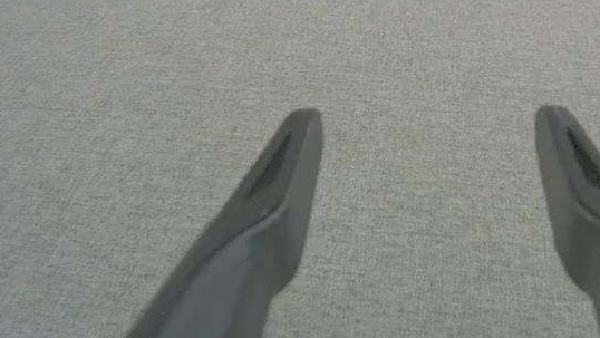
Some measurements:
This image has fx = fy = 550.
Question: Verify: the surface at (21, 60) has smaller depth from the camera than the surface at (518, 94). Format: JSON
Answer: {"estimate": false}

Question: Is the surface at (134, 106) farther from the camera than the surface at (390, 161), or is it the other way around? Format: JSON
Answer: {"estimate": "surface at (134, 106)"}

Question: The surface at (47, 119) vs the surface at (220, 166), which is nearer the lens? Format: JSON
Answer: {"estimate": "surface at (220, 166)"}

Question: What's the camera depth reading for the surface at (190, 54) (meters)? Format: JSON
Answer: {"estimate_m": 0.285}

Question: I want to know how far the surface at (390, 161) is from the surface at (518, 94). In meters, please. Format: JSON
Answer: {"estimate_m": 0.069}

